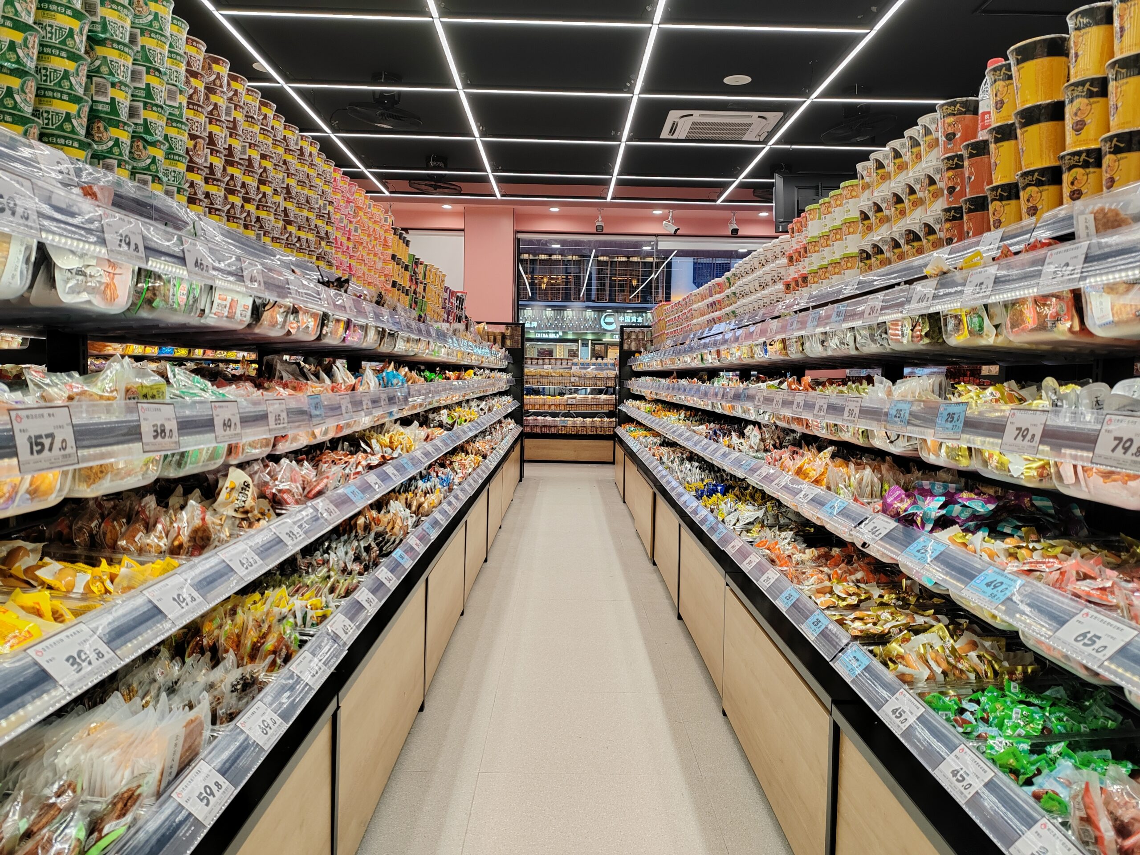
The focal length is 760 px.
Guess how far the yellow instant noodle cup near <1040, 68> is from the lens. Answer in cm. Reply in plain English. Along the camera's viewing axis, the yellow instant noodle cup near <1040, 68> is 113.7 centimetres out.
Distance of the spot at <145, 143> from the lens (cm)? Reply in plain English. The distance between the lens and the spot at <145, 143> is 118.1 centimetres.
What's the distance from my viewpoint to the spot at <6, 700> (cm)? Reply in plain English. In this image, the depth of the spot at <6, 700> is roughly 77.8 centimetres.
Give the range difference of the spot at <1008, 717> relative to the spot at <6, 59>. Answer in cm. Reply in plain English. Subtracting the depth of the spot at <6, 59> from that of the spot at <1008, 717> gives 29.3 centimetres.
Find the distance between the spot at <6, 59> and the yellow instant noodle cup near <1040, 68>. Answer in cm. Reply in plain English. As the crow flies, the spot at <6, 59> to the yellow instant noodle cup near <1040, 68> is 142.1 centimetres.
